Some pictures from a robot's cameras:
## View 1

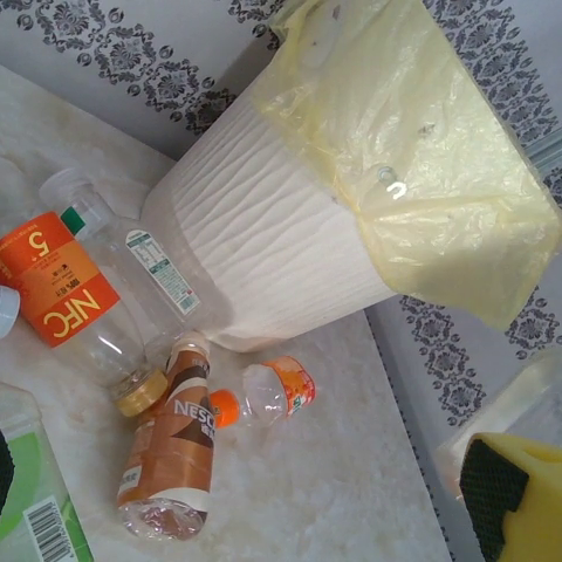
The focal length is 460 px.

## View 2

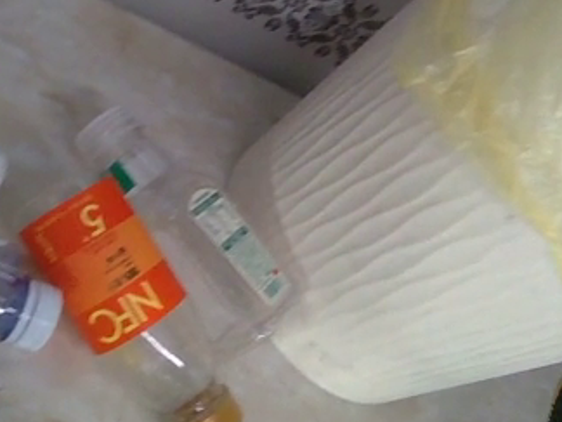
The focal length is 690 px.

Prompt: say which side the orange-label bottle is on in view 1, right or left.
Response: left

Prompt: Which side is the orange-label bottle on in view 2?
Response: left

